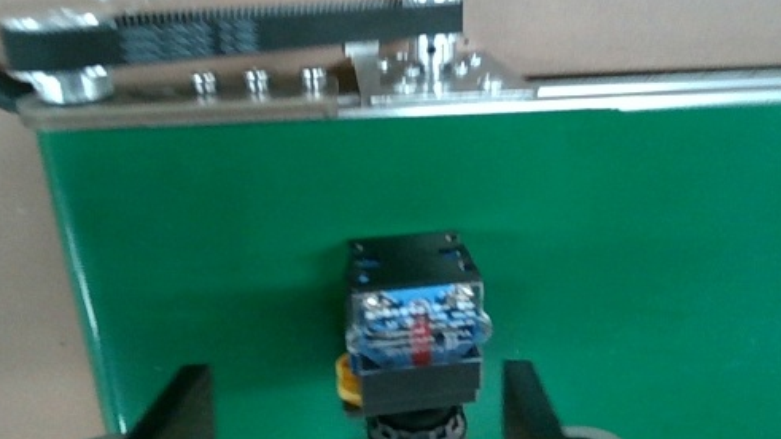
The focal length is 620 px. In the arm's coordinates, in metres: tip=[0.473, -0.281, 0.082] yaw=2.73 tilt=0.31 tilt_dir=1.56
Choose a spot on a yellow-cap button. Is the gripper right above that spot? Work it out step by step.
Yellow-cap button: pixel (417, 323)
Going straight down, the gripper lands at: (359, 386)
Gap right in the picture ≈ 0.016 m
Gap up in the picture ≈ 0.021 m
Picture right, in the arm's axes = (cos(yaw), sin(yaw)) = (cos(2.73), sin(2.73)) = (-0.916, 0.400)
Picture up, in the arm's axes = (-sin(yaw), cos(yaw)) = (-0.400, -0.916)
Move = gap right * picture right + gap up * picture up = 0.016 * (-0.916, 0.400) + 0.021 * (-0.400, -0.916) = (-0.023, -0.013) m
New position = tip + move = (0.473, -0.281) + (-0.023, -0.013) = (0.450, -0.294) m
Length of the move = sqrt((-0.023)^2 + (-0.013)^2) = 0.026 m
Lined up (within 0.02 m)? 0.026 >= 0.02, so no
